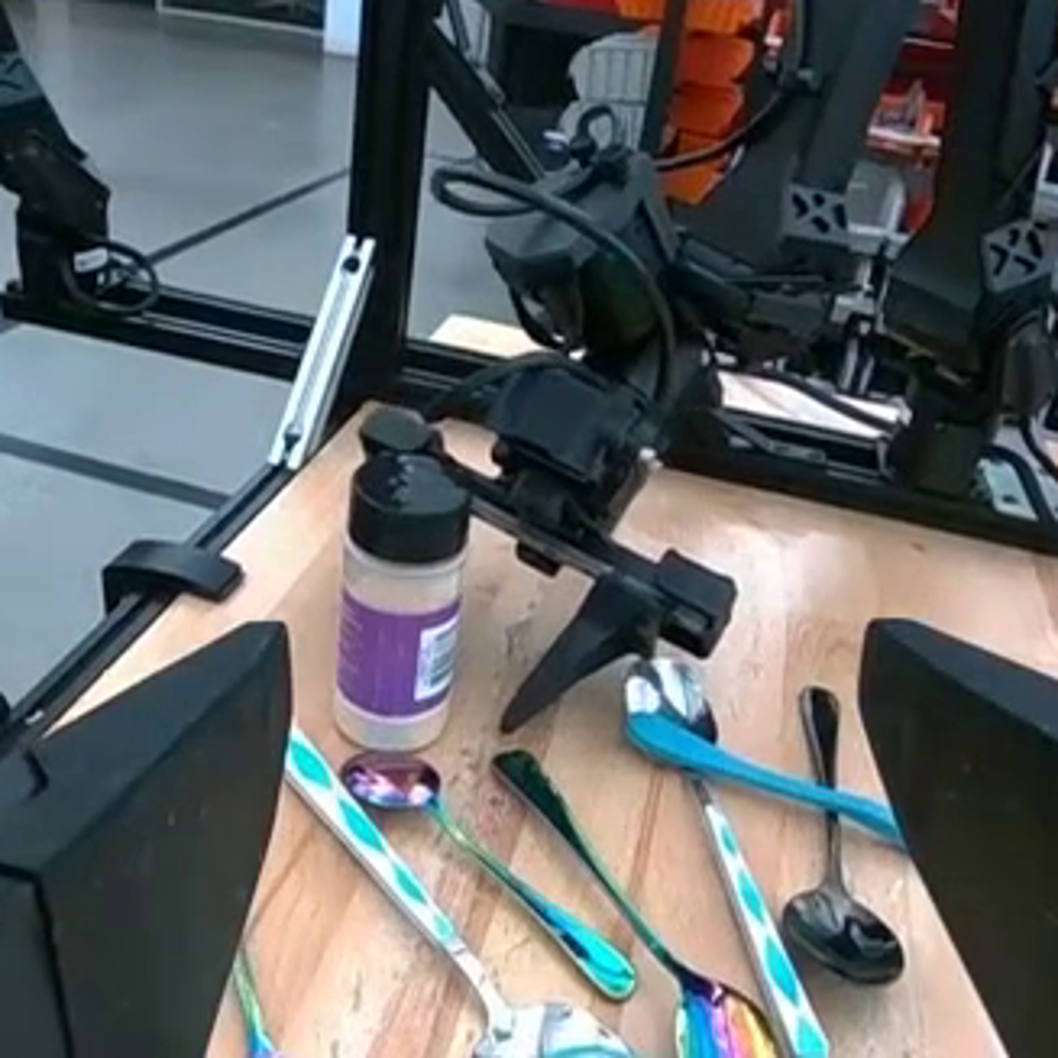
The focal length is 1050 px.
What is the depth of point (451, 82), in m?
0.596
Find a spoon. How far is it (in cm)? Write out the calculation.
Pixel: (396, 784)
Endpoints: (360, 755), (636, 973)
Apparent size = √((636 − 360)² + (973 − 755)²) = 352 px
Real size ≈ 12.8 cm
Depth = focal length × real size / apparent size = 1050 × 12.8 / 352 = 38.2 cm
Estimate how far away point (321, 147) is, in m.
4.502
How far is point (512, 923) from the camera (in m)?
0.351
